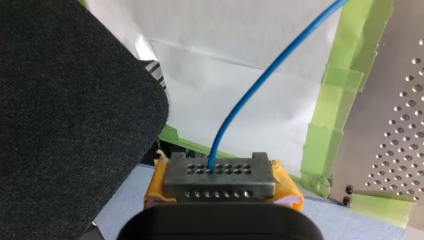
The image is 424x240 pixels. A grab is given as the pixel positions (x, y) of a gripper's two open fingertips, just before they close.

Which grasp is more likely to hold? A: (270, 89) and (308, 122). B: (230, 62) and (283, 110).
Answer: B

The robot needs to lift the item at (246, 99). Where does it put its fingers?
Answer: [[243, 68], [276, 97]]

